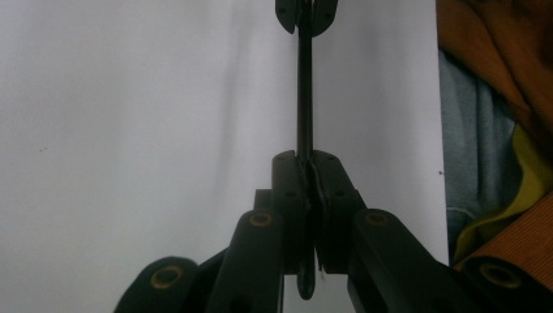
| depth of the spot at <513, 230> (mm) | 197 |
| measured depth of the rod at pixel <304, 91> (mm) | 96 |
| the spot at <311, 13> camera depth (mm) | 116 |
| the spot at <489, 202> observed depth (mm) | 224 |
| greater camera distance (the spot at <81, 127>, the spot at <303, 80>) | spot at <81, 127> |
| lens-to-spot at <166, 235> distance (mm) | 144 |
| the spot at <38, 202> depth (mm) | 141 |
